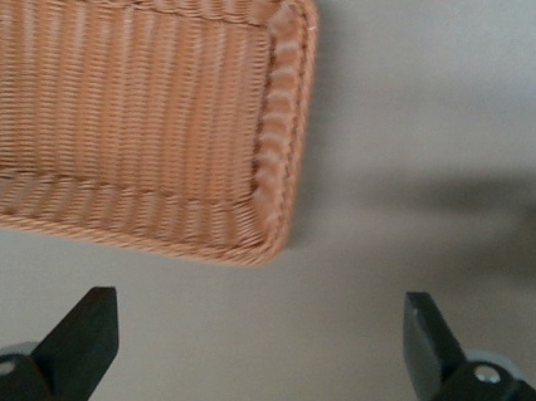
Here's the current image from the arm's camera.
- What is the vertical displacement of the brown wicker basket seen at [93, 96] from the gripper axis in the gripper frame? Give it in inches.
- Up 2.8 inches
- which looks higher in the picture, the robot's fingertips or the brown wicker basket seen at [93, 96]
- The brown wicker basket seen at [93, 96]
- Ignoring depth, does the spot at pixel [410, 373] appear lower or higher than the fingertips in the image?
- Lower
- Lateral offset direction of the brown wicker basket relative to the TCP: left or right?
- Left
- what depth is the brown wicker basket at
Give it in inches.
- ~18.2 inches
